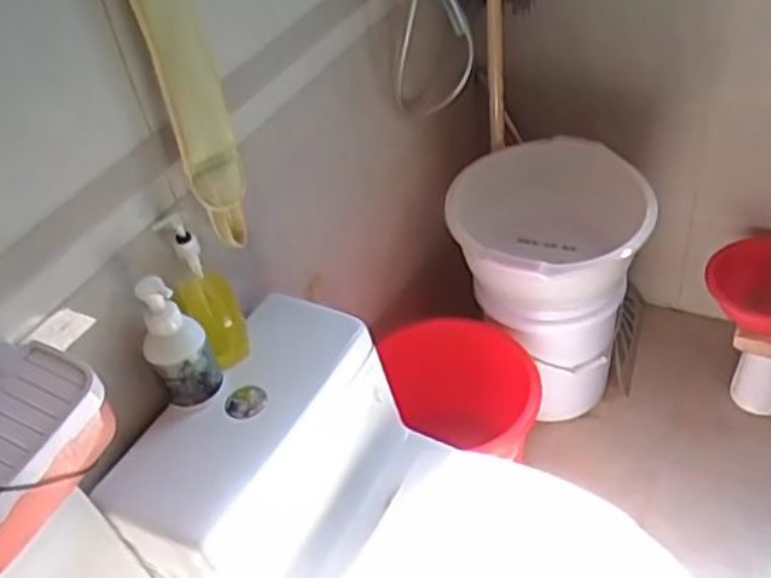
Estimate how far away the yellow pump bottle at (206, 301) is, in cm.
109.0
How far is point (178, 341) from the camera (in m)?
1.014
